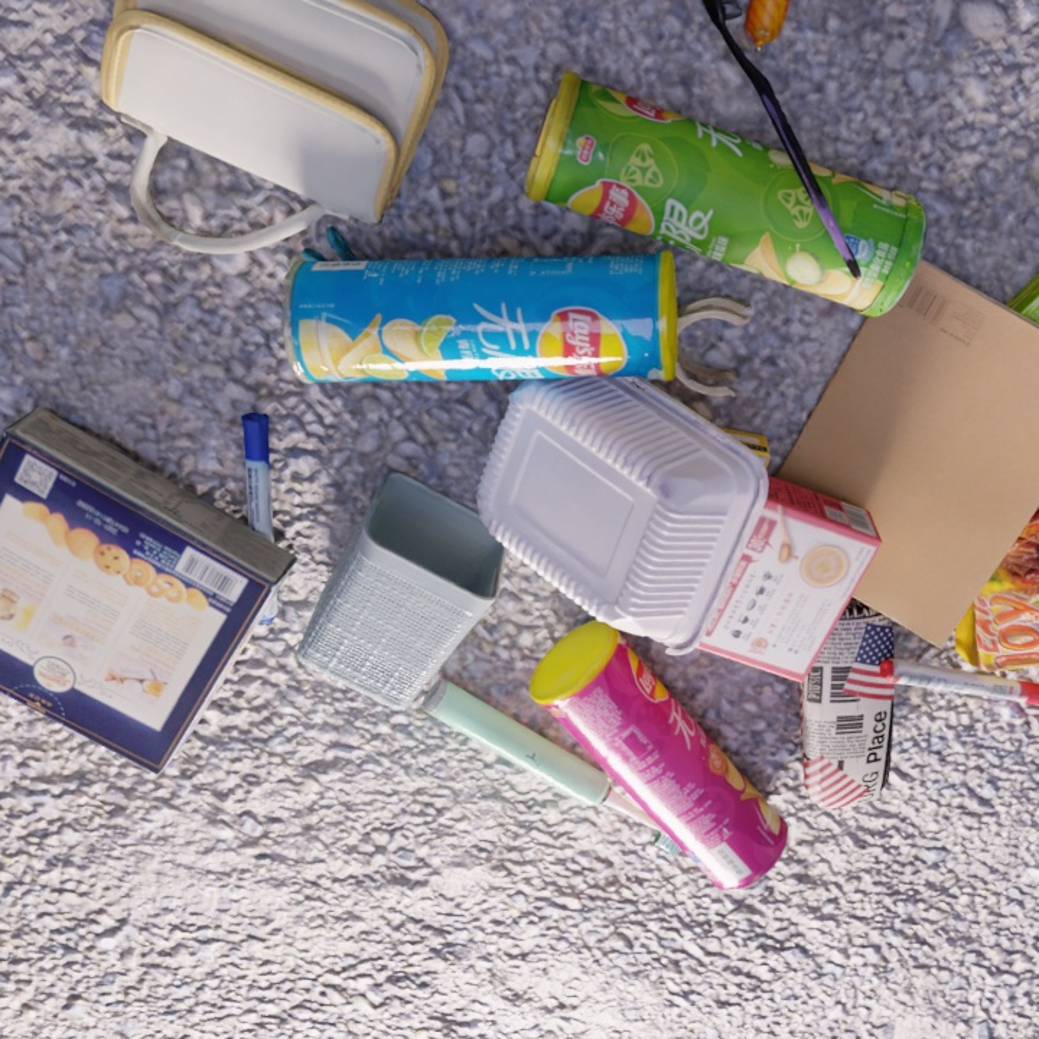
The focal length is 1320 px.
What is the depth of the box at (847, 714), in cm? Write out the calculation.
Edges: (854, 599), (850, 806)
Real size ~ 14.3 cm
Size in pixels = sqrt((854 - 850)**2 + (806 - 599)**2) = 207 px
Depth = focal length * real size / size in pixels = 1320 * 14.3 / 207 = 91.2 cm
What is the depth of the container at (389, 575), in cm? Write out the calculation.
Edges: (459, 503), (357, 691)
Real size ~ 13.5 cm
Size in pixels = sqrt((459 - 357)**2 + (691 - 503)**2) = 214 px
Depth = focal length * real size / size in pixels = 1320 * 13.5 / 214 = 83.3 cm
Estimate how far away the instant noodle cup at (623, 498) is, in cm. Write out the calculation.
Edges: (494, 439), (734, 555)
Real size ~ 15.4 cm
Size in pixels = sqrt((734 - 494)**2 + (555 - 439)**2) = 267 px
Depth = focal length * real size / size in pixels = 1320 * 15.4 / 267 = 76.1 cm
